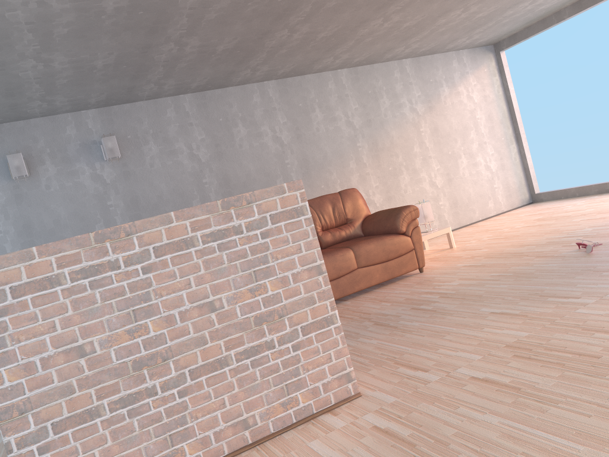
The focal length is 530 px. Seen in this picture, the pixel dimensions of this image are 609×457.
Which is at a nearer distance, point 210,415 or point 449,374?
point 210,415

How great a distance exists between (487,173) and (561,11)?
2291mm

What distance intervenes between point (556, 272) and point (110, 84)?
13.5 feet

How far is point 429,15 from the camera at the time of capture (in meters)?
5.49

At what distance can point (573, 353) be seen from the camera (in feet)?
7.58

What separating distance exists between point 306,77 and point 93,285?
510 centimetres

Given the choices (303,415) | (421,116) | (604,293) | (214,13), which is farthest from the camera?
(421,116)

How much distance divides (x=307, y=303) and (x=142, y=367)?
75 cm

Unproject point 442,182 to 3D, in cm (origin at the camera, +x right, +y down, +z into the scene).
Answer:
(193, -64, 738)

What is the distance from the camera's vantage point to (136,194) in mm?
5654

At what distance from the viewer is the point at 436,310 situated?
3600 millimetres

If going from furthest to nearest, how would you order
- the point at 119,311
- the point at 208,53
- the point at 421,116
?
the point at 421,116, the point at 208,53, the point at 119,311

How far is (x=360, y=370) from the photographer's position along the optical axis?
112 inches

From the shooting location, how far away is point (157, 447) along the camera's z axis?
2094 mm

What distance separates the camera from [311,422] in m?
2.35

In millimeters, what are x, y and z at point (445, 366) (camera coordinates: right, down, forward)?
(682, 671, 2559)

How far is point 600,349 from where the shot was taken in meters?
2.28

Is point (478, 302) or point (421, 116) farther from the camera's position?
point (421, 116)

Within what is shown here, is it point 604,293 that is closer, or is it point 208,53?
point 604,293

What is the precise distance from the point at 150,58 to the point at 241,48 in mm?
859

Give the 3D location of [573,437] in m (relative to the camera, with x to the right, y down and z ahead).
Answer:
(0.86, 0.67, 1.68)

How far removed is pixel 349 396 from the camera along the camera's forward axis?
2.46 m

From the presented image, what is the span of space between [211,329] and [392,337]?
4.69 ft
